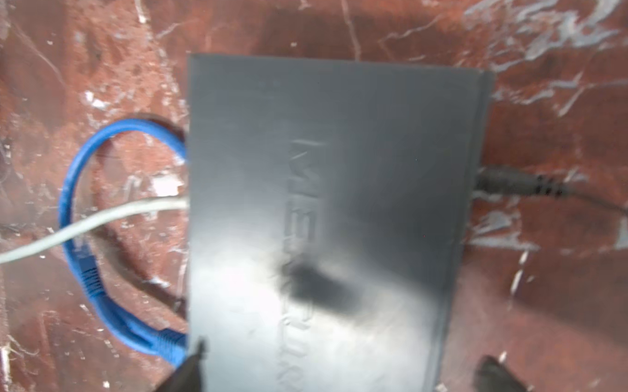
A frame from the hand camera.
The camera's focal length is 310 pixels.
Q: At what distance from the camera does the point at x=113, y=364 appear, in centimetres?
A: 22.8 cm
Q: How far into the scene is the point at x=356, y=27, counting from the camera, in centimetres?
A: 11.7 cm
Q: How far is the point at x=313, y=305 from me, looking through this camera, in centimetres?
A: 11.2 cm
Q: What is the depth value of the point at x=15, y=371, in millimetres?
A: 296 mm
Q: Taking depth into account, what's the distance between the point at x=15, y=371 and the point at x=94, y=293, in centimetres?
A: 20.3 cm
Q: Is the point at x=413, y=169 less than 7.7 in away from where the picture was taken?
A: Yep
